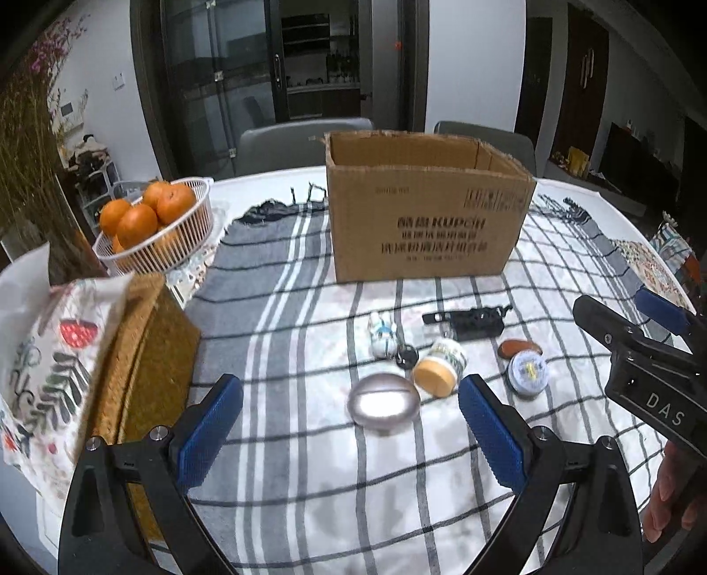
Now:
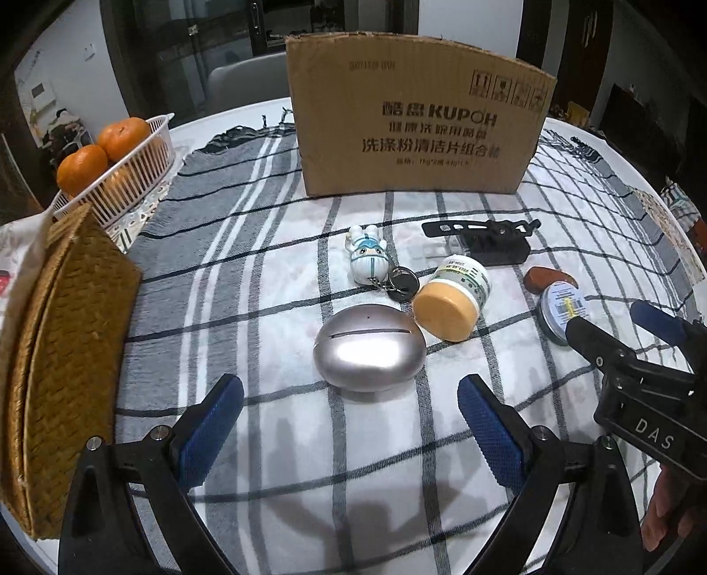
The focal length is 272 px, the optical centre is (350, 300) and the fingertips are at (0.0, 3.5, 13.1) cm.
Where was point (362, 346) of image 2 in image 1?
[378, 398]
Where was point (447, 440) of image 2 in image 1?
[434, 461]
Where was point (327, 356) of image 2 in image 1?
[355, 405]
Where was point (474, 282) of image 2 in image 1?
[454, 358]
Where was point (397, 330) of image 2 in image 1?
[402, 390]
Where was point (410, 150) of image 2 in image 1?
[417, 250]
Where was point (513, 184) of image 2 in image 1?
[499, 266]
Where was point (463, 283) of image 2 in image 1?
[447, 359]
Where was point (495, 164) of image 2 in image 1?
[483, 255]
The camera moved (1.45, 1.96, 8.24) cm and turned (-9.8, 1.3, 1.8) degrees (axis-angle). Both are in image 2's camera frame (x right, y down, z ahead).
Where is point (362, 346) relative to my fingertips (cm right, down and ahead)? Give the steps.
Match in image 1: (378, 398)
Lens distortion: too large to triangulate
Depth by eye ≈ 14.0 cm
Right of the camera = (x - centre x) · depth / focal length = (362 - 350) · 14.0 / 272 = 0.6 cm
Down from the camera = (y - centre y) · depth / focal length = (346 - 300) · 14.0 / 272 = 2.4 cm
From the fingertips = (right, down, depth) - fingertips = (0.6, 2.4, 14.0) - (0.0, 3.5, 13.1) = (0.6, -1.1, 0.9) cm
Between the fingers? maybe
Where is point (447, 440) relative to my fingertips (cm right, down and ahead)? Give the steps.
Match in image 1: (434, 461)
Lens distortion: too large to triangulate
Depth by eye ≈ 13.4 cm
Right of the camera ≈ 5.6 cm
Down from the camera ≈ 8.0 cm
From the fingertips = (right, down, depth) - fingertips = (5.6, 8.0, 13.4) - (0.0, 3.5, 13.1) = (5.6, 4.5, 0.3) cm
Between the fingers? no
